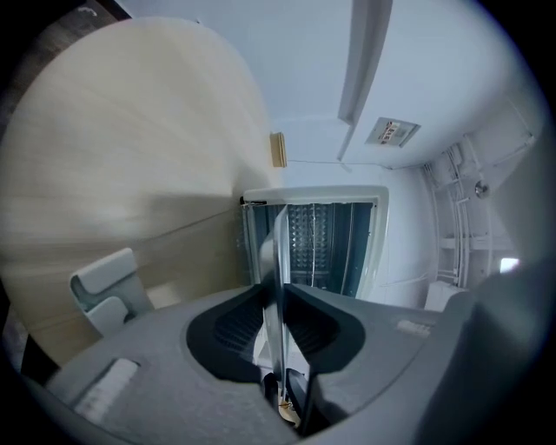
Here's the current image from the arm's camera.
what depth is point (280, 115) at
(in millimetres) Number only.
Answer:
1128
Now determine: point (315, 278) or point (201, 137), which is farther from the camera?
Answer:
point (315, 278)
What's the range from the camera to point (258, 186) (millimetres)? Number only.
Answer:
370
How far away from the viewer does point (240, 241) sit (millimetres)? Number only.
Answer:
240
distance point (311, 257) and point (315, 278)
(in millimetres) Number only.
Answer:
86
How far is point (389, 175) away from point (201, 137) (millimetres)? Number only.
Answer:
2446
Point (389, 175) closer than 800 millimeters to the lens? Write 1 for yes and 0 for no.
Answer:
0
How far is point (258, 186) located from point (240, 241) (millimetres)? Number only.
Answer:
190
